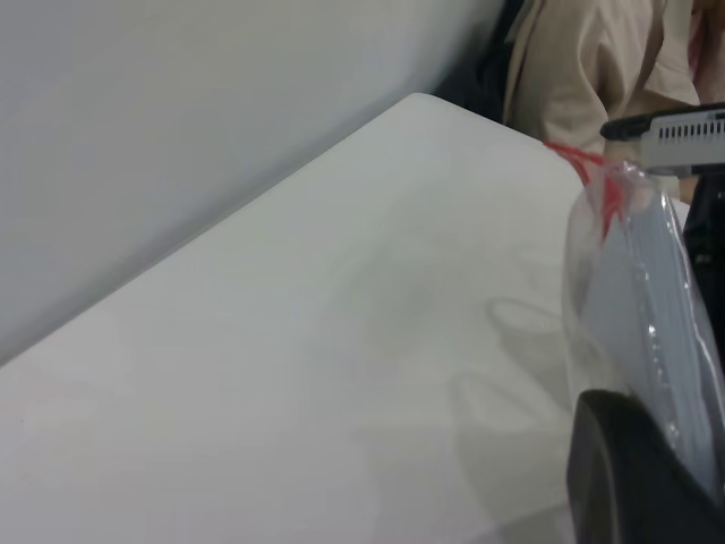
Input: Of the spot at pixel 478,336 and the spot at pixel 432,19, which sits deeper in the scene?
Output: Farther: the spot at pixel 432,19
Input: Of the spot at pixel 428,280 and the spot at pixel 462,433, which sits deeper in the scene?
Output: Farther: the spot at pixel 428,280
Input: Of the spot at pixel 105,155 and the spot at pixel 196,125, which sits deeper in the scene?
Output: Farther: the spot at pixel 196,125
